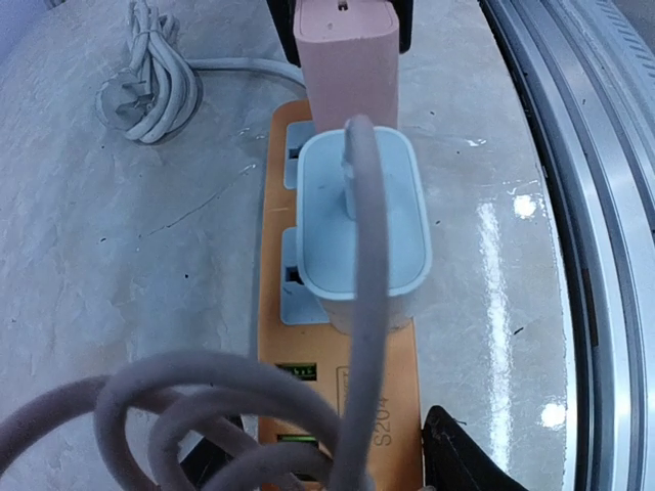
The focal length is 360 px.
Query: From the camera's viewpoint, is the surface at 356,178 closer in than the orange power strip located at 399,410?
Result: Yes.
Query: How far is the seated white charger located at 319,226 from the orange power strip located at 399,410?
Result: 0.061 m.
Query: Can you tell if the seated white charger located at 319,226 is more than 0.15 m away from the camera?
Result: No.
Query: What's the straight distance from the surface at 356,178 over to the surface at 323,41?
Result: 0.040 m.
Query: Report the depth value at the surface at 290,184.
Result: 0.126 m.
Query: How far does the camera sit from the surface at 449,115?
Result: 0.173 m.
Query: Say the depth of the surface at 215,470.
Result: 0.066 m.
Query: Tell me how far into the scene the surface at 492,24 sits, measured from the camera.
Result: 0.214 m.
